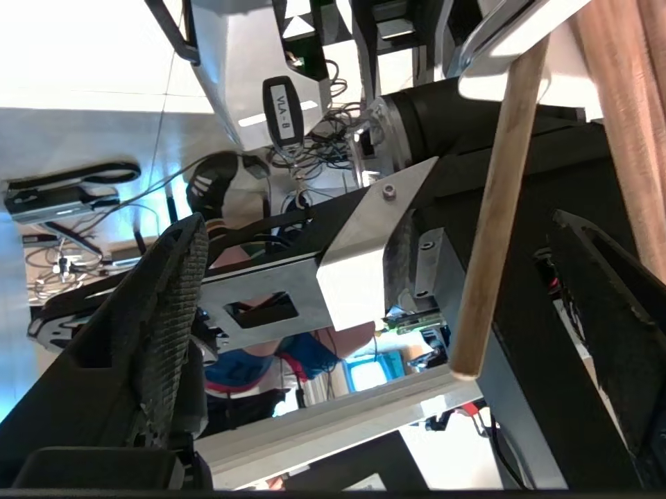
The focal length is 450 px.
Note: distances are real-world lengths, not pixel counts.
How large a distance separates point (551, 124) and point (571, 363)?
0.612ft

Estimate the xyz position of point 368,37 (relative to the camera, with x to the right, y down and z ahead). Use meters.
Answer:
(0.046, -0.280, 0.595)

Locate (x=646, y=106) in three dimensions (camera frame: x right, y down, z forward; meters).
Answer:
(0.080, -0.037, 0.113)

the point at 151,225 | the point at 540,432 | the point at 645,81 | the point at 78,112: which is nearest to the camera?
the point at 645,81

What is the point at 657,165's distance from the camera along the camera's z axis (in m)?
0.116

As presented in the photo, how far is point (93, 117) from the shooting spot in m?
0.957

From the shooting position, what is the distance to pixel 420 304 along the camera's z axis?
42.0cm

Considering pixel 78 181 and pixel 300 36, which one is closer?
pixel 300 36

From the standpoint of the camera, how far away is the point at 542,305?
0.279 m

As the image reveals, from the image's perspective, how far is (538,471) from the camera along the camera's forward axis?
0.270 m

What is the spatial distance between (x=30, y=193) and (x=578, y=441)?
1.301 m

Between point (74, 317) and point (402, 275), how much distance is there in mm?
248

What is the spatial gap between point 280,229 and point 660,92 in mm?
258

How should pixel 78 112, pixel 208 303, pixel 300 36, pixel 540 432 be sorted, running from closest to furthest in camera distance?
1. pixel 540 432
2. pixel 208 303
3. pixel 300 36
4. pixel 78 112

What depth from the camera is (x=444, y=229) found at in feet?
1.053

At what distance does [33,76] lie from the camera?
815mm

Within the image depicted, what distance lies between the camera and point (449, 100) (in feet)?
1.313

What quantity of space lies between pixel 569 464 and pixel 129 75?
940mm

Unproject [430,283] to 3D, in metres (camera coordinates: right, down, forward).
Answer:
(0.083, 0.030, 0.383)

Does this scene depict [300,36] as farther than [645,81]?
Yes

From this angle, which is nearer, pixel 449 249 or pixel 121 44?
pixel 449 249

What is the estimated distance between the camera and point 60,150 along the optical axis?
1.030 metres

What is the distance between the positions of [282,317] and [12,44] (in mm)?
718
